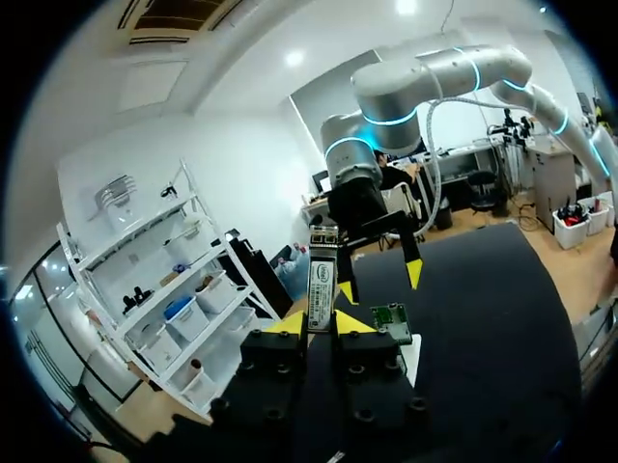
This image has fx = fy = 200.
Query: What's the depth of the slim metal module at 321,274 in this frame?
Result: 0.10 metres
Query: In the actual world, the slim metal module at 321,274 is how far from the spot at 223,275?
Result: 1.50 metres
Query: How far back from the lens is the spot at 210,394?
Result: 0.99 metres
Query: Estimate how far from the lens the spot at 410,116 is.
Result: 0.27 metres
